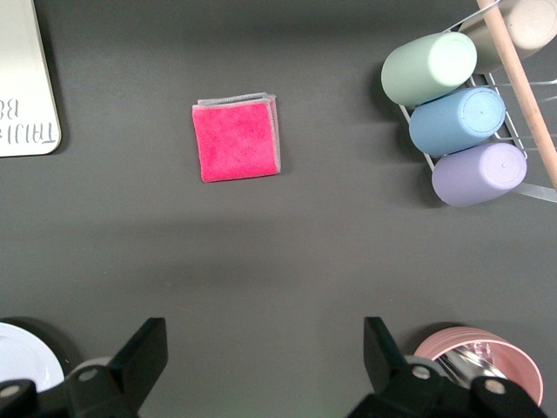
Q: From the camera, how far is the spot at (142,201)? Measure in cm.
A: 54.7
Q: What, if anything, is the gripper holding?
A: Nothing is being held.
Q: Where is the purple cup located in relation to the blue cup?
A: The purple cup is next to the blue cup, in the wire rack.
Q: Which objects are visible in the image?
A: A folded cloth, several cups, a wire rack with a wooden handle, a round white object, a pink container with metallic items, and a light-coloured object with lettering are visible on a grey surface.
